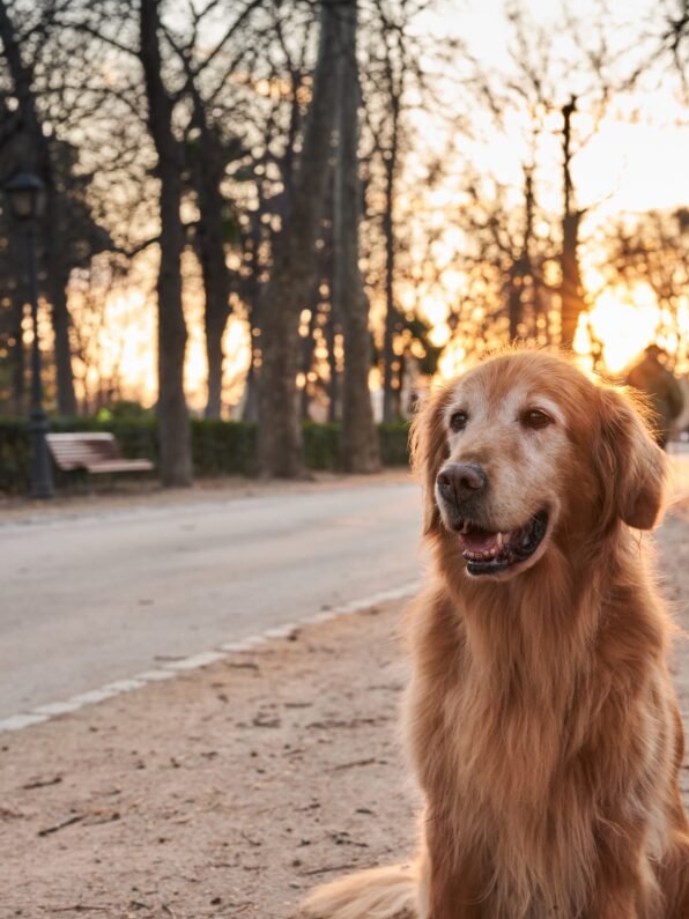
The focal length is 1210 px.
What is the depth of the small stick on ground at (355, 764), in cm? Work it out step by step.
Edges: (331, 771), (378, 760)
True span: about 20.7 cm
Span in pixels = sqrt((378 - 331)^2 + (771 - 760)^2) = 48 px
Depth = focal length * true span / span in pixels = 1210 * 20.7 / 48 = 521.8 cm
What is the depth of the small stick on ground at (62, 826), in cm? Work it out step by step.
Edges: (37, 836), (82, 816)
True span: about 17.3 cm
Span in pixels = sqrt((82 - 37)^2 + (836 - 816)^2) = 49 px
Depth = focal length * true span / span in pixels = 1210 * 17.3 / 49 = 427.2 cm
